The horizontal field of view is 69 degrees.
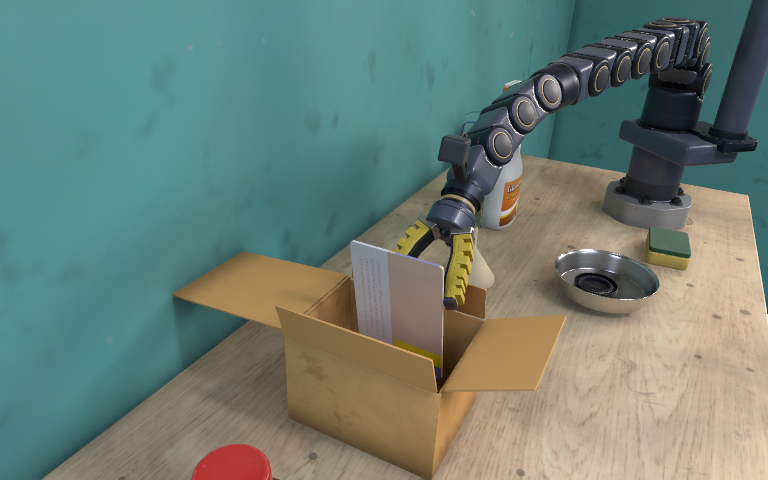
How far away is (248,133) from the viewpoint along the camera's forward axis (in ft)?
2.259

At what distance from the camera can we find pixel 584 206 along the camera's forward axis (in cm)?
118.3

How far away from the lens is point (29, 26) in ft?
1.418

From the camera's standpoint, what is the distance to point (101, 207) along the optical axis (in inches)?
20.79

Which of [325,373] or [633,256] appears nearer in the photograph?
[325,373]

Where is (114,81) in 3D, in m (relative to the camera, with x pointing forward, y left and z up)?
(0.508, 0.243, 0.143)

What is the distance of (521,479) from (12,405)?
47.6cm

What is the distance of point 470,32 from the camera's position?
129.0cm

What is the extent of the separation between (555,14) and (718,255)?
1.309 meters

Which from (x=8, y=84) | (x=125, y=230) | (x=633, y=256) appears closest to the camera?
(x=8, y=84)

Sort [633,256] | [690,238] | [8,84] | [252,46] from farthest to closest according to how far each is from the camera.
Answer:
[690,238] → [633,256] → [252,46] → [8,84]

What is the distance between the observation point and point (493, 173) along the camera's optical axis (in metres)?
0.604

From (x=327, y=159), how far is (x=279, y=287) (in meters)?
0.287

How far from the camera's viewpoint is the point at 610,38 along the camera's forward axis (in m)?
0.801

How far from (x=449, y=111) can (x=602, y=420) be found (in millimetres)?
832

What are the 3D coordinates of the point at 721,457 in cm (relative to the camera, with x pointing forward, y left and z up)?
(59.0, -35.4, -22.8)

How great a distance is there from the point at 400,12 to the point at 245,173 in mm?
451

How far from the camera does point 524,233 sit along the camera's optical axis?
1.055 metres

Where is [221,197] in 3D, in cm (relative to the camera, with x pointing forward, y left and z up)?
(67.3, 19.4, 5.1)

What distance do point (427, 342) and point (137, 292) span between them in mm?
308

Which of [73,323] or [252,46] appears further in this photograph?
[252,46]

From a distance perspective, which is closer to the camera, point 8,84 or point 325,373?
point 8,84

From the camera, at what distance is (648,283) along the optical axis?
85.4 centimetres
